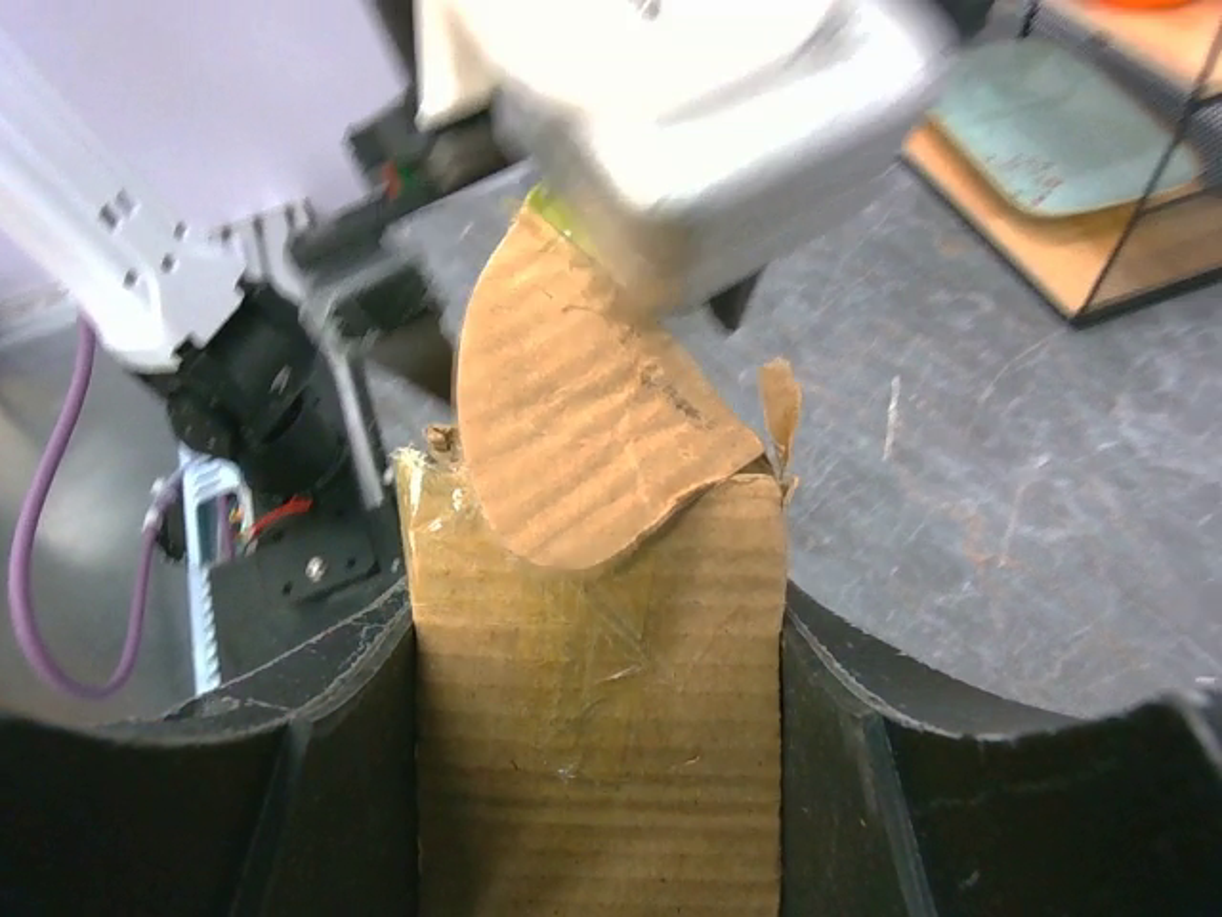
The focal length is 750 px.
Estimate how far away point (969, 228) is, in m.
0.562
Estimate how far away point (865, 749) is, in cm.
8.1
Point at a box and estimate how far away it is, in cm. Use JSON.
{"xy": [596, 526], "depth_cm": 9.7}
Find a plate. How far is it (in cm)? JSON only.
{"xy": [1054, 134], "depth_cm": 57.1}
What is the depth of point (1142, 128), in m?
0.545
